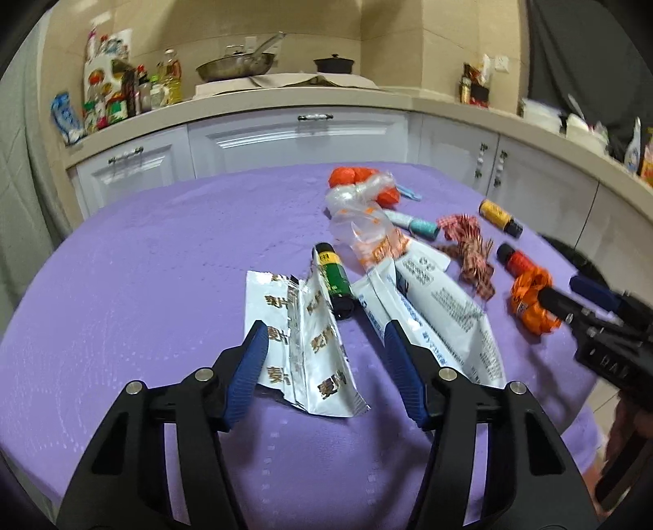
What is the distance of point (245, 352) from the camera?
92 mm

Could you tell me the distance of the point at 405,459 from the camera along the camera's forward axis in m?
0.09

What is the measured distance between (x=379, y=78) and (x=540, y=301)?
134.4 cm

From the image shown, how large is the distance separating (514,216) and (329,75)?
33.28 inches

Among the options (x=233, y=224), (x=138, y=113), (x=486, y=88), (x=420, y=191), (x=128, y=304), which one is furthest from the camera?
(x=486, y=88)

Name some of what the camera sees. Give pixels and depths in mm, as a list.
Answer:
- silver wrapper (310, 338): 141 mm

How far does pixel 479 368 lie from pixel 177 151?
788mm

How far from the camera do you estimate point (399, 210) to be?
1.004 feet

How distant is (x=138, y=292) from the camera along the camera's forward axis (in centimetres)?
18.4

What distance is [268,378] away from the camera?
0.379 feet

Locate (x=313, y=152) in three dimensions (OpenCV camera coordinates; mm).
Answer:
(-48, -368, 777)

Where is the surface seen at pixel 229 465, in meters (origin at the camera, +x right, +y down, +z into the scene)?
(-0.049, 0.101, 0.088)

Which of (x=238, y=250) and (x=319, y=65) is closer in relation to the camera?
(x=238, y=250)

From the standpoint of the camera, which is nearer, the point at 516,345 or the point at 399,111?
the point at 516,345

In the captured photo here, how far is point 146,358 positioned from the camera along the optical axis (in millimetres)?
133

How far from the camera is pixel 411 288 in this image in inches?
6.64

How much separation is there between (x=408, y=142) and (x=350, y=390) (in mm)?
1020

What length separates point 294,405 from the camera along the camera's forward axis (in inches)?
4.62
